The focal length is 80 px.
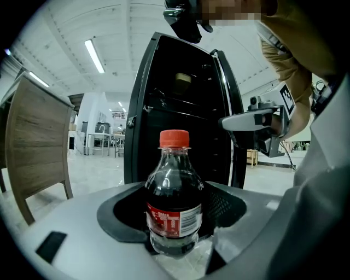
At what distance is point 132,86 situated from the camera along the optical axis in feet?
8.71

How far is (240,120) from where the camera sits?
0.398ft
